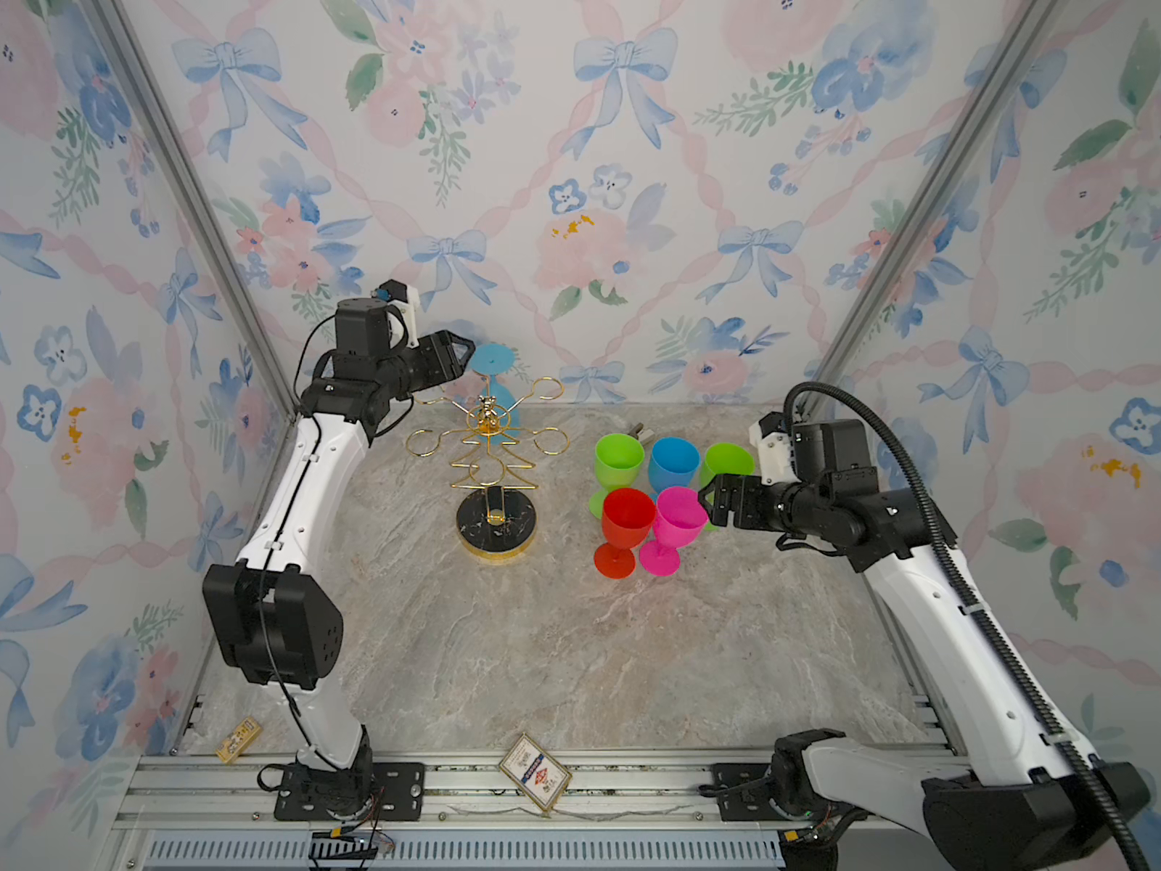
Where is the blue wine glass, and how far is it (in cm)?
(673, 461), 93.0 cm
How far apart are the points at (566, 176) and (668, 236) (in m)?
0.215
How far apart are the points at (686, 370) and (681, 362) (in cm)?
2.9
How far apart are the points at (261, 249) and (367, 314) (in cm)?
51.8
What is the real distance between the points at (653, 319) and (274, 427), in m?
0.860
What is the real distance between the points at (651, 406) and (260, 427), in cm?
86.6
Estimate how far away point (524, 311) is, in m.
1.081
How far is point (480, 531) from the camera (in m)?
1.006
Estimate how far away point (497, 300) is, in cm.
106.5
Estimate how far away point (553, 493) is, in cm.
109.5
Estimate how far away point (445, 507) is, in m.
1.063
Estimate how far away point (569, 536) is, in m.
1.027
